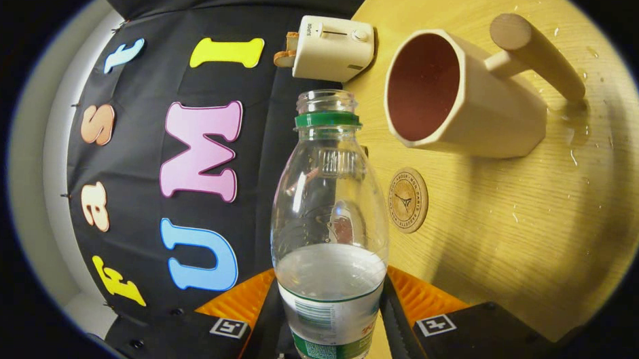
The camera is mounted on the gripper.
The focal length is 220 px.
| sensor-to-small square black-and-white marker located at (435, 325) distance | 6 centimeters |
| coaster (x, y) | (407, 200) |
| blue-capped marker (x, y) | not in the image |
| the bottle located at (330, 222) z-depth | 9 centimeters |
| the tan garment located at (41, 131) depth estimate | not in the image |
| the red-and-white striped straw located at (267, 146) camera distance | can't see any red-and-white striped straw |
